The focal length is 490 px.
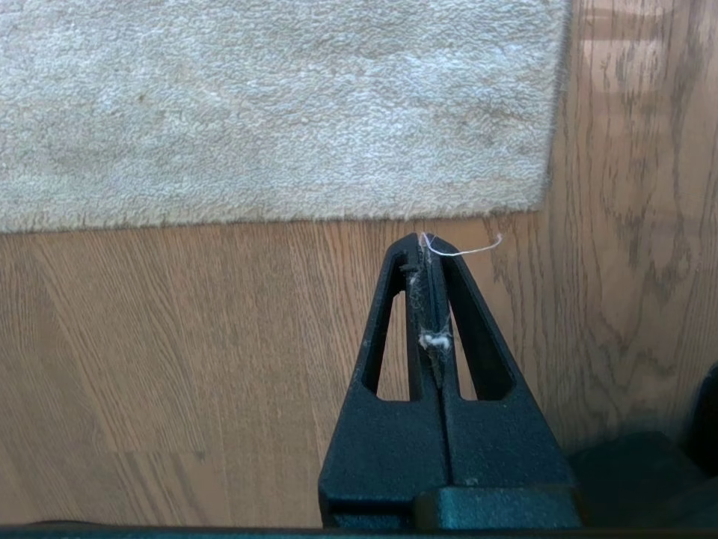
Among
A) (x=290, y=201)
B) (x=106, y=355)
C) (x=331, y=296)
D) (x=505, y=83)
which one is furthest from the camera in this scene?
(x=106, y=355)

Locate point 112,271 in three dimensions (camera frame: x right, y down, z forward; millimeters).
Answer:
(-244, 3, 494)

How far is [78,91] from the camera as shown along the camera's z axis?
417 mm

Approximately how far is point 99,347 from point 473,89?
0.46 metres

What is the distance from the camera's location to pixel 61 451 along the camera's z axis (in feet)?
1.97

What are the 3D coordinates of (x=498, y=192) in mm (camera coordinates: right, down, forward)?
(118, -64, 407)

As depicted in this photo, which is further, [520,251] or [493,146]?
[520,251]

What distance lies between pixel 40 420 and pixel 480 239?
54.5 centimetres

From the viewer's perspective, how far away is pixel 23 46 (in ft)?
1.34

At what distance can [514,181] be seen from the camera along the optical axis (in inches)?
15.95

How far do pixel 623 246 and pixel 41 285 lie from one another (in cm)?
57.2

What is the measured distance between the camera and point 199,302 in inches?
19.69

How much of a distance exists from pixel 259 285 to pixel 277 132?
0.15 meters

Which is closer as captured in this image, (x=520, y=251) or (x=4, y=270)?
(x=520, y=251)

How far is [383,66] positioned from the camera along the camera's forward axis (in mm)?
385

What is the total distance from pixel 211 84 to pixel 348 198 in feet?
0.47

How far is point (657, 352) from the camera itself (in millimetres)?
476

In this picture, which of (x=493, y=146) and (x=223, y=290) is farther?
(x=223, y=290)

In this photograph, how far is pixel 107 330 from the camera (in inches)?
20.67

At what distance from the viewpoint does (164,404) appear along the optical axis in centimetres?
55.9

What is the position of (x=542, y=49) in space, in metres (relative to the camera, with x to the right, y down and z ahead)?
(0.141, -0.168, 0.368)

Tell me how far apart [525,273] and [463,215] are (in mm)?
93

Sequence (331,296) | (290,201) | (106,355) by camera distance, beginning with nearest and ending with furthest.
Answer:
1. (290,201)
2. (331,296)
3. (106,355)
